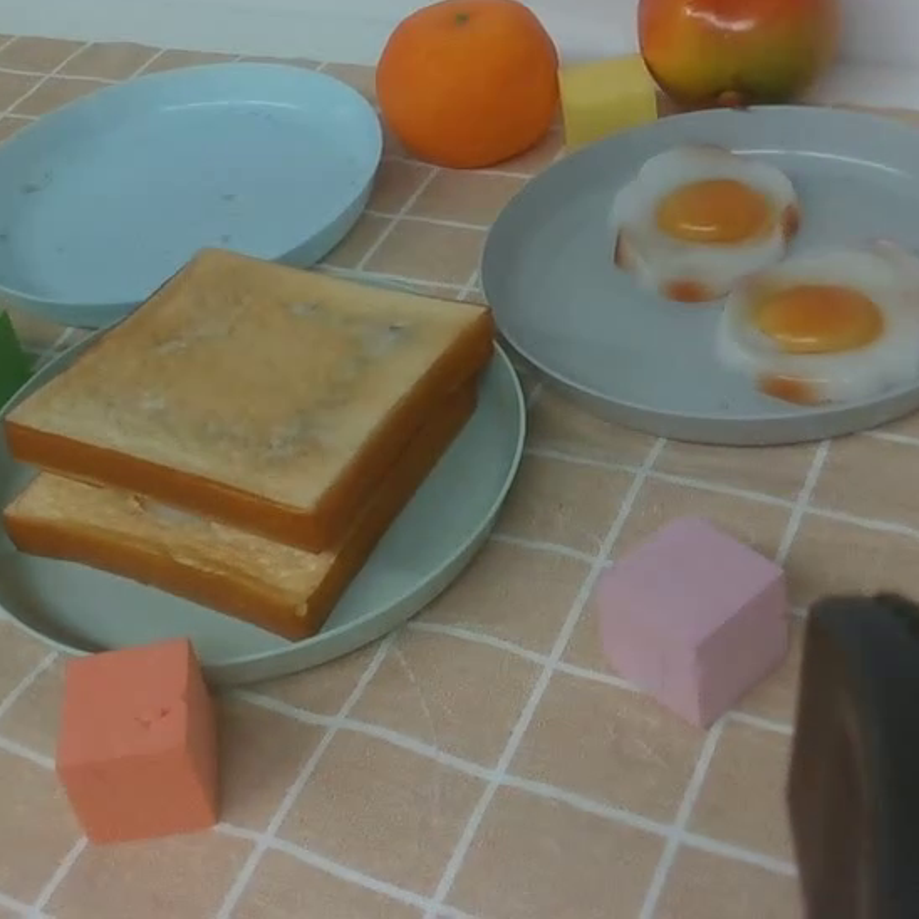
Would the orange-red cube located at [141, 732] get closer to the centre if the camera's view shifted left?
Answer: yes
A hand reaching in from which edge of the photo is less likely to knock the pale mint-green plate located at [81, 606], left or right?
Answer: right
In a mirror-image copy of this photo, is the pink cube located at [691, 594] to the right or left of the orange-red cube located at [141, 732]?
Answer: left
